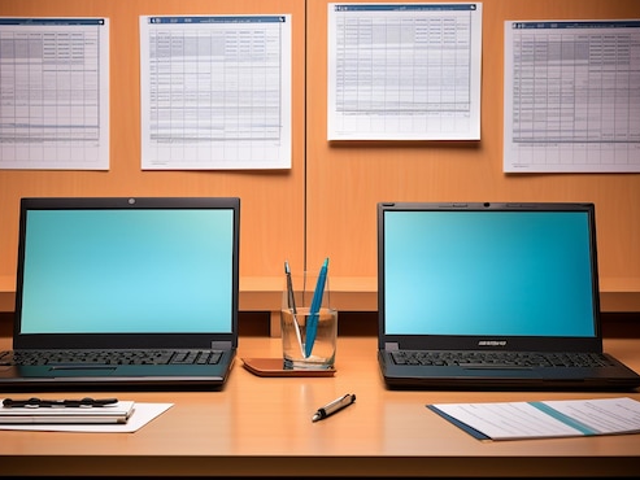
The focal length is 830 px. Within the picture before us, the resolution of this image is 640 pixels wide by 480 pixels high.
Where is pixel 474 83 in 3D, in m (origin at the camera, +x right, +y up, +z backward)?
(0.36, 0.37, -1.96)

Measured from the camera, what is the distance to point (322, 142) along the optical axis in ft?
6.47

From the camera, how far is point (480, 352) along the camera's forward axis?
151 centimetres

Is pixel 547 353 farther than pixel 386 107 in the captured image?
No

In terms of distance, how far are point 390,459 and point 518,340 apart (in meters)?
0.58

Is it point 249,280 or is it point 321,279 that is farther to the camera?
point 249,280

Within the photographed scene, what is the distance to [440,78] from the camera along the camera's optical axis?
1.95m

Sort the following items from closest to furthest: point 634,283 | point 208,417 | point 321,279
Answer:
point 208,417 → point 321,279 → point 634,283

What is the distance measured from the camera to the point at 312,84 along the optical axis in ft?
6.43

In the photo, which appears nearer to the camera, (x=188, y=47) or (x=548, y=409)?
(x=548, y=409)

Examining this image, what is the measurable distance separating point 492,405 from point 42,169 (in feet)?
4.10

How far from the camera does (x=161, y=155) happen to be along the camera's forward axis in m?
1.97

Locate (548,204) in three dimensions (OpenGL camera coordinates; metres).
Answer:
(0.43, 0.07, -1.59)

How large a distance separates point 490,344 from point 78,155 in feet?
3.51

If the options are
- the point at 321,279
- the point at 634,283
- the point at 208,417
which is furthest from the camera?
the point at 634,283

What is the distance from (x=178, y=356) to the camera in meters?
1.45

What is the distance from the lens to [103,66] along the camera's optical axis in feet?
6.43

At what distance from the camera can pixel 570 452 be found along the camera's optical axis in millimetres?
1035

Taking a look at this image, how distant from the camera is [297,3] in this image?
76.8 inches

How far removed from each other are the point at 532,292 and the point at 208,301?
0.60 metres

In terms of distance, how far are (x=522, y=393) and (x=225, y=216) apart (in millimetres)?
631

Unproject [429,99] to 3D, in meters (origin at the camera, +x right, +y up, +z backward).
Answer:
(0.26, 0.33, -1.96)

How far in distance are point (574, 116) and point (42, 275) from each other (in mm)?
1244
